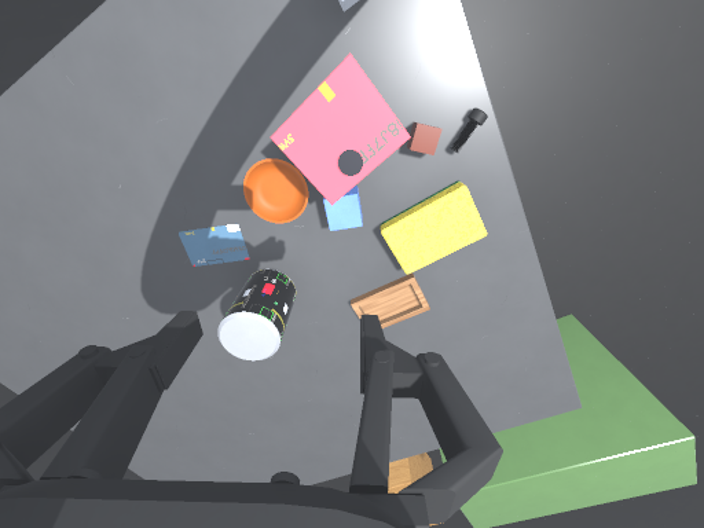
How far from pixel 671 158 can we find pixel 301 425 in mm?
1604

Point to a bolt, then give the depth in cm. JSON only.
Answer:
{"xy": [469, 128], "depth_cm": 33.6}

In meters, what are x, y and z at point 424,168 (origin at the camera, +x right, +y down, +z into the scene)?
(0.088, -0.116, 0.369)

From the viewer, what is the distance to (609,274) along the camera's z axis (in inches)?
55.05

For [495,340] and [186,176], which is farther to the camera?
[495,340]

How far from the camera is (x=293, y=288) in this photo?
439 mm

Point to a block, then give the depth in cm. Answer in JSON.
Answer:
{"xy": [424, 138], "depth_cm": 32.8}

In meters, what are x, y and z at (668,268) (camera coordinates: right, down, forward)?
(1.435, 0.022, 1.379)

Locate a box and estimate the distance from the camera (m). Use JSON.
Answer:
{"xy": [340, 129], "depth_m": 0.266}

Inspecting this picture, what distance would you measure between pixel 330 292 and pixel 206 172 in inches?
8.98

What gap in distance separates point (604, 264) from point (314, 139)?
1617 millimetres

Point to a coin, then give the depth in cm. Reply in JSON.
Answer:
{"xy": [349, 162], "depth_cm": 27.7}

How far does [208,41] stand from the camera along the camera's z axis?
1.035 feet

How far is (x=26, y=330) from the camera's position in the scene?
1.650 ft

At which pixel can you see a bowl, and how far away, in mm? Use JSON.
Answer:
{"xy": [275, 190], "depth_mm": 382}

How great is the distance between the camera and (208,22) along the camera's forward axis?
0.308 metres

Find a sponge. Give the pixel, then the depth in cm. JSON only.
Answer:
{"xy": [433, 227], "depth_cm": 37.4}

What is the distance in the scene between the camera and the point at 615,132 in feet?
3.690

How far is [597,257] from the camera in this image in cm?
136.1

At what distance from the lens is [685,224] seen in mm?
1282

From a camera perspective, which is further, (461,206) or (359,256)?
(359,256)

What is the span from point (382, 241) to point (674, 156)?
1.448 metres

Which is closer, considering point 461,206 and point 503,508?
point 461,206
